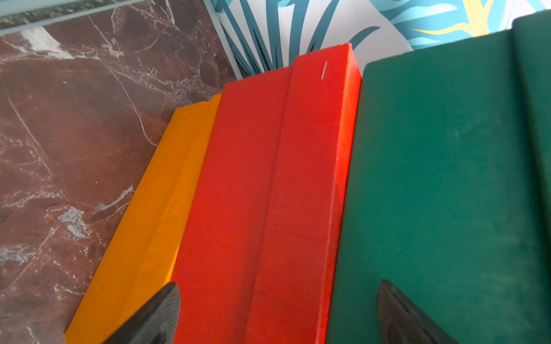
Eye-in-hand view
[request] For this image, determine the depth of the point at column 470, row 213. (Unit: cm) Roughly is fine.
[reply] The point at column 470, row 213 sits about 10 centimeters away.
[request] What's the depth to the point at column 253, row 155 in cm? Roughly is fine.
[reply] Estimated at 16 centimeters.
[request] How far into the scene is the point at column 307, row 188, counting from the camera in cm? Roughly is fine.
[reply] The point at column 307, row 188 sits about 12 centimeters away.
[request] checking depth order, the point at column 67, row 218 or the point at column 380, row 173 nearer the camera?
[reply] The point at column 380, row 173.
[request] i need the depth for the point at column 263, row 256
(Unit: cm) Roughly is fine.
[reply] Somewhere near 13 centimeters.
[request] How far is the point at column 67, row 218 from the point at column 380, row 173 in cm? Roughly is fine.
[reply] Roughly 27 centimeters in a straight line.
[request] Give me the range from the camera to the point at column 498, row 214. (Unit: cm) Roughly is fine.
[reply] Maybe 9 centimeters.
